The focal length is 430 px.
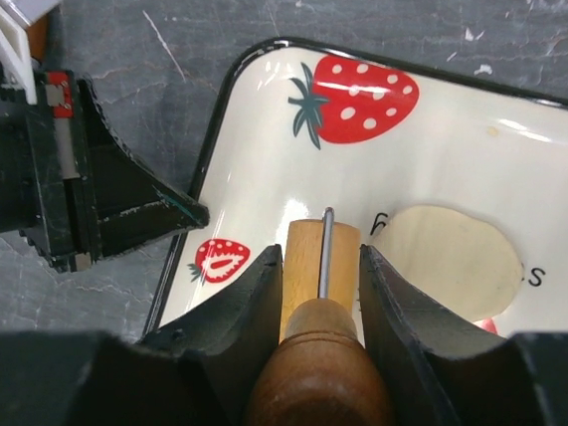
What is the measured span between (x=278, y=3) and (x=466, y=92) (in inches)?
5.83

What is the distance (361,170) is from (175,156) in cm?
13.7

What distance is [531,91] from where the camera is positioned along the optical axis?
9.52 inches

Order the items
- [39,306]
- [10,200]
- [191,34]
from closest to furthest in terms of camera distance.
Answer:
[10,200] < [191,34] < [39,306]

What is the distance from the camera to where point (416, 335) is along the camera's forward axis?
0.07 meters

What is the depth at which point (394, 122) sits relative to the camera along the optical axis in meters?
0.27

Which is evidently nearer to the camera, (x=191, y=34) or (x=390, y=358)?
(x=390, y=358)

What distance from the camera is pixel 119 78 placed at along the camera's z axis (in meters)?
0.34

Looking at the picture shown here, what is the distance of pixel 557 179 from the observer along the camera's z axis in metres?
0.24

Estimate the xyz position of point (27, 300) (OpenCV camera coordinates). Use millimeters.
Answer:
(-197, 67, 352)

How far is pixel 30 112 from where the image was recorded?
19.7cm

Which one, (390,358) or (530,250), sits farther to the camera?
(530,250)

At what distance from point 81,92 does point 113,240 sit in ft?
0.27

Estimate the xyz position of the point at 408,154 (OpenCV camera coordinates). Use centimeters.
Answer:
(8.1, -3.8, 27.0)

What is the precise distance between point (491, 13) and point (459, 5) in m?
0.02

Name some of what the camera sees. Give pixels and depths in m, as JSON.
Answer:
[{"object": "roller", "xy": [302, 264], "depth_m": 0.208}, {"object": "tray", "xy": [235, 95], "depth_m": 0.297}]

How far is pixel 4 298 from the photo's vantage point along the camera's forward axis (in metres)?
0.36

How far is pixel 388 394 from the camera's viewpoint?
0.244 feet
